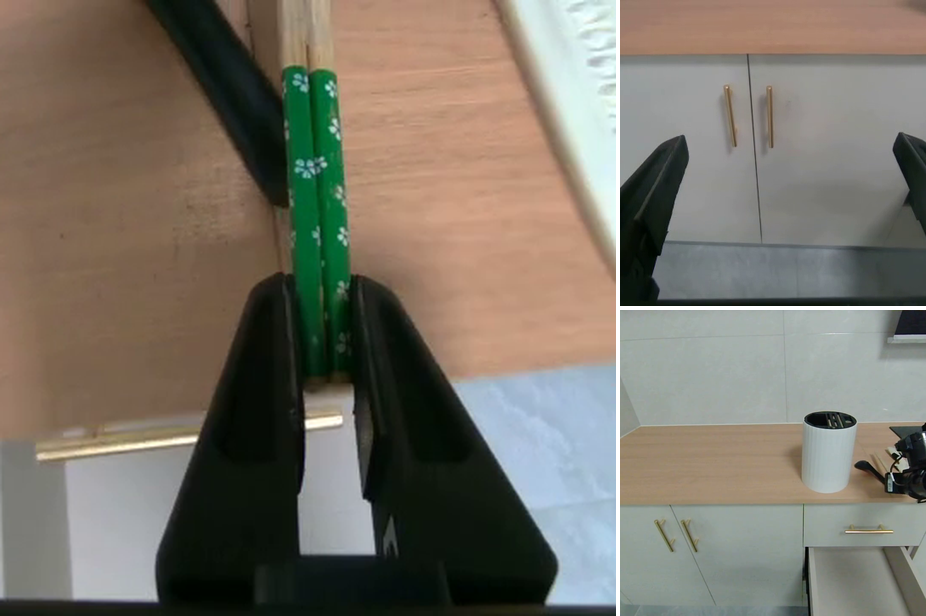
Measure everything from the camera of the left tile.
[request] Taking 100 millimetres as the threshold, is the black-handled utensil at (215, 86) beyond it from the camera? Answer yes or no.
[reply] yes
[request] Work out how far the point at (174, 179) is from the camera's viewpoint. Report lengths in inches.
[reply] I'd estimate 6.9 inches.
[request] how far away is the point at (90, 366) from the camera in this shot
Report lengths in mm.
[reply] Somewhere near 159 millimetres.
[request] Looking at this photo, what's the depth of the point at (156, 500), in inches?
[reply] Somewhere near 19.7 inches.
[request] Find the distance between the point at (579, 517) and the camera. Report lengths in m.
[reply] The depth is 0.901 metres.
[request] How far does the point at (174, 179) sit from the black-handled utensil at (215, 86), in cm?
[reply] About 3.2 centimetres.
